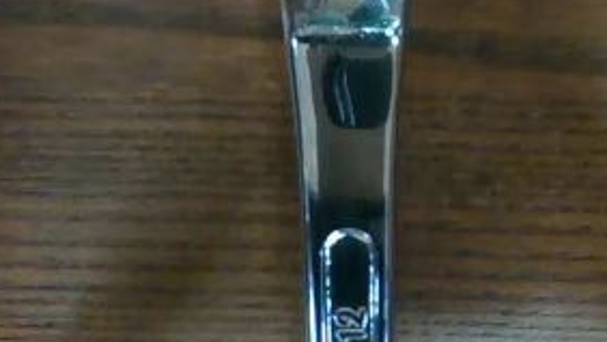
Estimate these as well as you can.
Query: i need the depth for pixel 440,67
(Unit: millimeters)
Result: Its depth is about 76 mm.
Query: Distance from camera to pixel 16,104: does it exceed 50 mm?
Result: Yes.
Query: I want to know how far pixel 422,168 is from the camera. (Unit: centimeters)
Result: Depth: 8.0 cm.
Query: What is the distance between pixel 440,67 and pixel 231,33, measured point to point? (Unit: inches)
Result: roughly 0.9 in
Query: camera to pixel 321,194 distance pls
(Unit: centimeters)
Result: Close to 7.8 cm.
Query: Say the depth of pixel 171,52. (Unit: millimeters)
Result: I'd say 79 mm.
